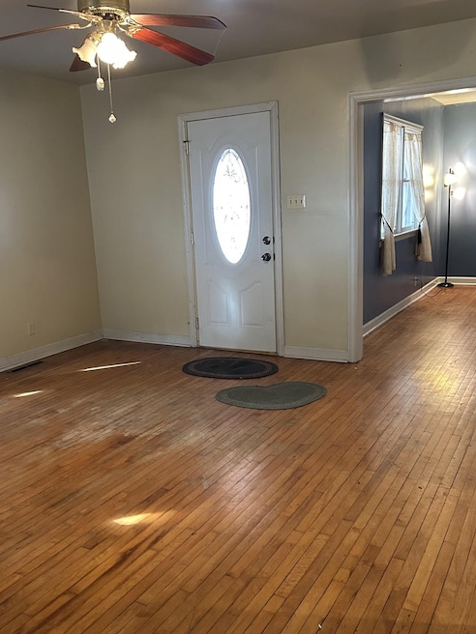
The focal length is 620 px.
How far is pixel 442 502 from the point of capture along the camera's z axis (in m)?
2.98

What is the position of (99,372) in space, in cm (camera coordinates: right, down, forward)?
(-124, 50, 549)

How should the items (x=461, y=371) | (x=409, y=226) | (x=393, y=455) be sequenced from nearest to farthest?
(x=393, y=455) < (x=461, y=371) < (x=409, y=226)

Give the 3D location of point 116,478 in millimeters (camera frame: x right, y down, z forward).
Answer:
(-669, 893, 3358)

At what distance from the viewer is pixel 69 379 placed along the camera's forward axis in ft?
17.4

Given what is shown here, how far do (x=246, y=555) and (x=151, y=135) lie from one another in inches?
180

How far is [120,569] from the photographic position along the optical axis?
252 cm

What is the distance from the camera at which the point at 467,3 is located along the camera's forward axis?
13.8 ft

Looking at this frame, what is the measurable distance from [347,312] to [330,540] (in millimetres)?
2996

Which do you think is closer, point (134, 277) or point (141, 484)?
point (141, 484)

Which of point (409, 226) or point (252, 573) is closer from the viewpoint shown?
point (252, 573)

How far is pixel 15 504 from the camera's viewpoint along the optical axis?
3.12 meters

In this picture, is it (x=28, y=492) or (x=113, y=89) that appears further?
(x=113, y=89)

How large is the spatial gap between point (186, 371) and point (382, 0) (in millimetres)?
3151

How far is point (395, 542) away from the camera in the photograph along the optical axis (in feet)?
8.68

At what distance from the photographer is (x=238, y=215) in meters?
5.81

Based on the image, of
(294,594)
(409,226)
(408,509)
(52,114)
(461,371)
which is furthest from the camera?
(409,226)

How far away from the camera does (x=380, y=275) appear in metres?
7.00

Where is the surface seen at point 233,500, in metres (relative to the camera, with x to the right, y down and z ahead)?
(-0.02, 0.92, 3.07)

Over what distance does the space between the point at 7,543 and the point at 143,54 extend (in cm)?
395

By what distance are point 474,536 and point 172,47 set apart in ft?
9.28

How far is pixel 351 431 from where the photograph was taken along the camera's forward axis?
12.8 ft

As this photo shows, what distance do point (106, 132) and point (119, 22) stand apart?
3445mm
